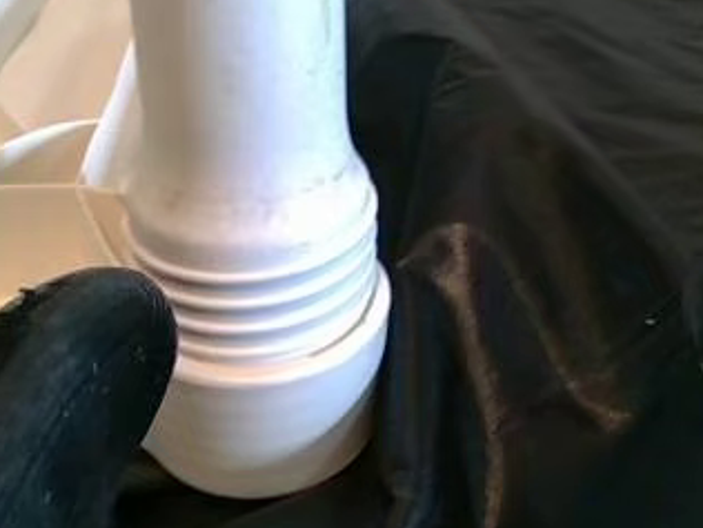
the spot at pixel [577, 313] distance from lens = 19.1 cm
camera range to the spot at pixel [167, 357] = 10.1 cm
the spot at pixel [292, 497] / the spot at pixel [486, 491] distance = 3.7 cm
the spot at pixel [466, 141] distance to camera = 23.6 cm
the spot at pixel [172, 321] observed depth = 10.4 cm
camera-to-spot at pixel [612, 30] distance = 42.2 cm
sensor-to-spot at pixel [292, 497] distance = 17.4 cm
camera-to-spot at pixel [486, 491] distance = 16.9 cm
